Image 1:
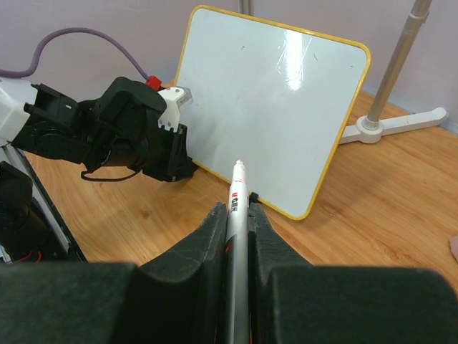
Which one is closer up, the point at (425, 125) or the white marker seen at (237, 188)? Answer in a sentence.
Out of the point at (425, 125) and the white marker seen at (237, 188), closest to the camera is the white marker seen at (237, 188).
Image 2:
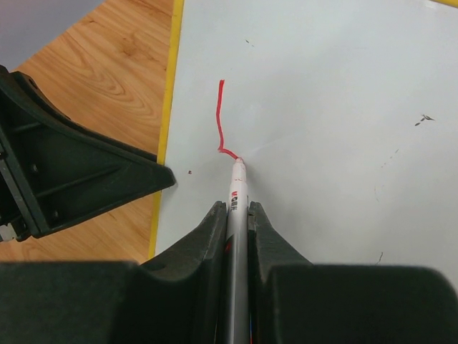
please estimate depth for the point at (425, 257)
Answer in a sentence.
In this image, the depth of the point at (425, 257) is roughly 0.166 m.
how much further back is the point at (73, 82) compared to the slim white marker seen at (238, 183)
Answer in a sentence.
The point at (73, 82) is more remote from the camera than the slim white marker seen at (238, 183) by 0.279 m.
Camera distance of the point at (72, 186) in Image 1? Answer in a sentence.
The distance between the lens and the point at (72, 186) in Image 1 is 0.628 m.
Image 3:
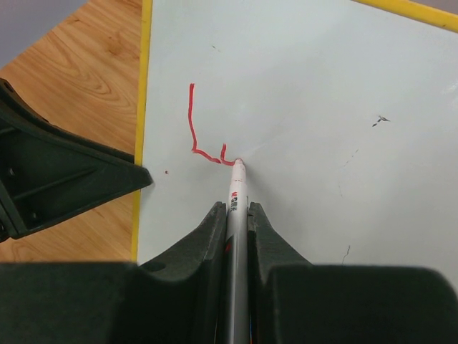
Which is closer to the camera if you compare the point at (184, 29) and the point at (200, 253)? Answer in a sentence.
From the camera's viewpoint, the closer of the point at (184, 29) and the point at (200, 253) is the point at (200, 253).
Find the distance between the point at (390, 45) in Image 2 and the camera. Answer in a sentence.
The camera sees the point at (390, 45) in Image 2 at a depth of 0.129 m.
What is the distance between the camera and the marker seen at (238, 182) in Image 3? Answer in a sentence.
The marker seen at (238, 182) in Image 3 is at a depth of 0.158 m.
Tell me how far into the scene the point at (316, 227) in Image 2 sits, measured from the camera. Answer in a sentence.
Looking through the camera, the point at (316, 227) in Image 2 is about 0.189 m away.
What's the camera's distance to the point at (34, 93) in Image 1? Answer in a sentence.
Measured from the camera, the point at (34, 93) in Image 1 is 0.372 m away.
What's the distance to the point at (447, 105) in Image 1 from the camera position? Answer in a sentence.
The camera sees the point at (447, 105) in Image 1 at a depth of 0.626 m.
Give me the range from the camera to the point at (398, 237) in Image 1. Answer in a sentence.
The distance between the camera and the point at (398, 237) in Image 1 comes out to 0.478 m.
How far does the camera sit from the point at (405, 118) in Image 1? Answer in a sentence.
Relative to the camera, the point at (405, 118) in Image 1 sits at a depth of 0.634 m.
